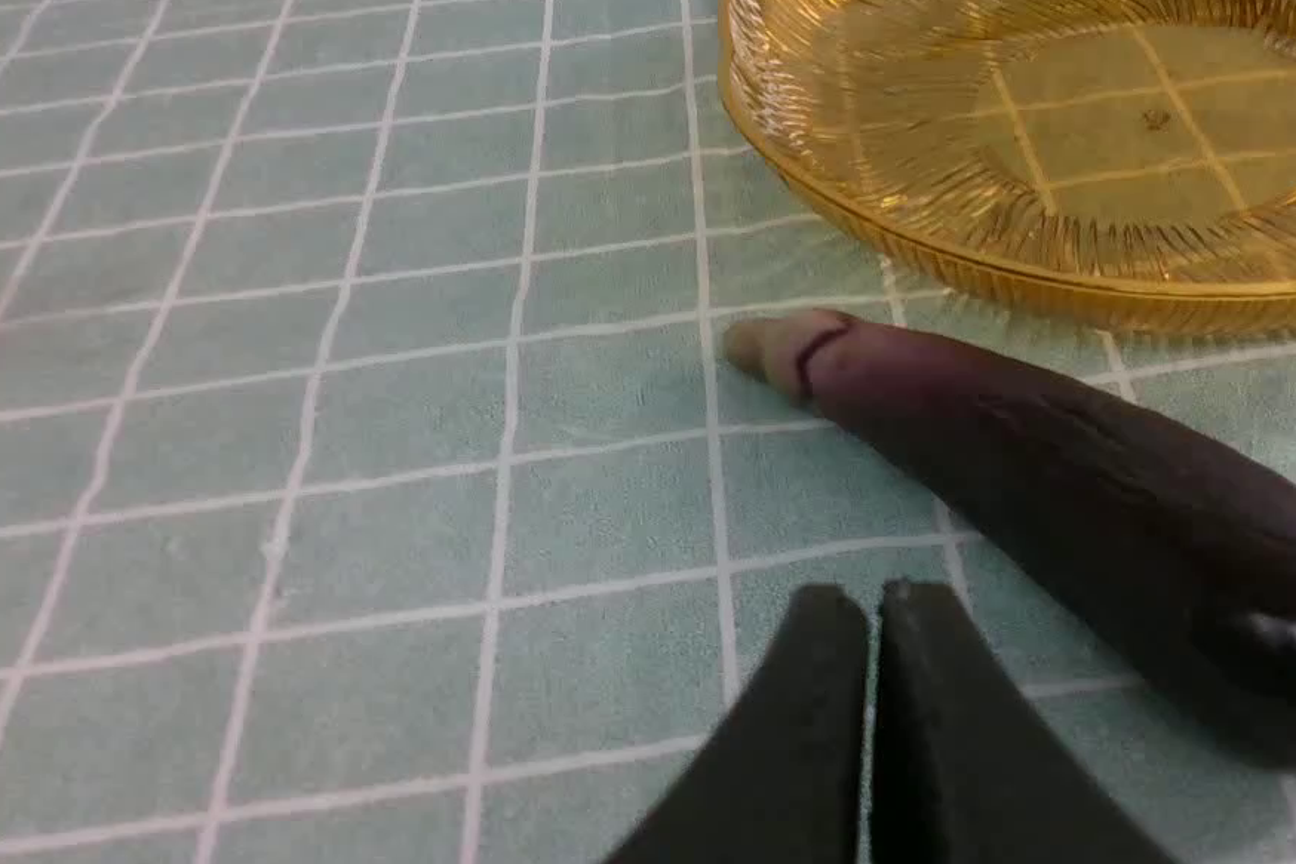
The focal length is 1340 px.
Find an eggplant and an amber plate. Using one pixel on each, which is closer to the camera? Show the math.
Eggplant: at (1182, 547), depth ≈ 22.5 cm
Amber plate: at (1209, 73), depth ≈ 39.9 cm
Depths: 22.5 < 39.9
Closer: eggplant
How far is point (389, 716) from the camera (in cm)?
25.6
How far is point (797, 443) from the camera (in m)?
0.30
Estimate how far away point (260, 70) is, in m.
0.45
